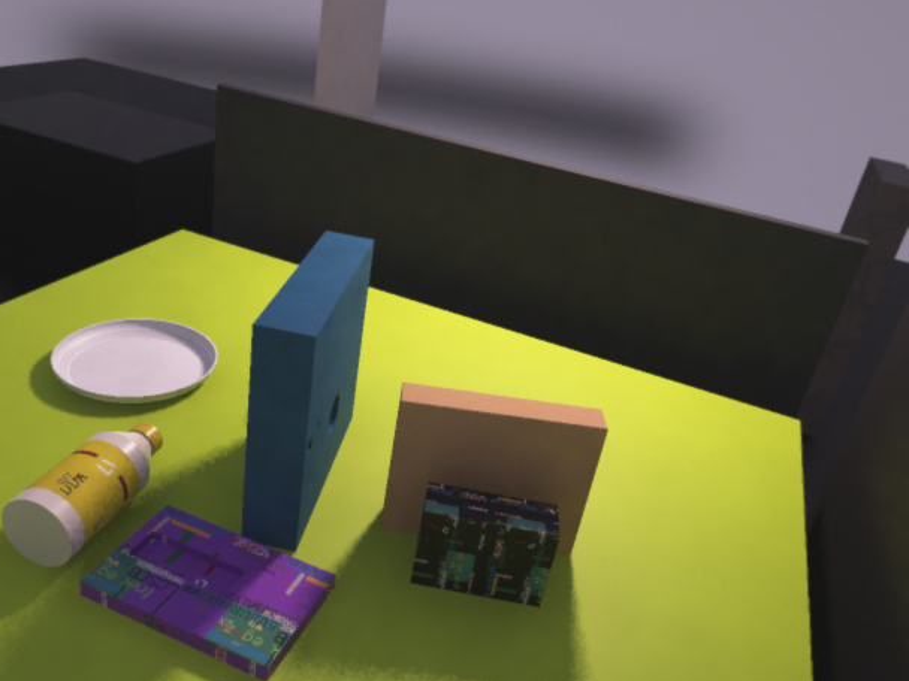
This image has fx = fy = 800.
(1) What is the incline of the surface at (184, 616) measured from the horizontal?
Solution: about 0°
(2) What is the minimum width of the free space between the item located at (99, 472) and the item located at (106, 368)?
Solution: about 78mm
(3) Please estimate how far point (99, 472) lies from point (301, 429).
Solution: about 165mm
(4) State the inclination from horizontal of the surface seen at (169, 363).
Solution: about 0°
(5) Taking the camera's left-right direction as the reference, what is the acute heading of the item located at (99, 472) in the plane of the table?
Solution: about 75°
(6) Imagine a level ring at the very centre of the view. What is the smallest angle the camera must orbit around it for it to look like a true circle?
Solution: about 63°
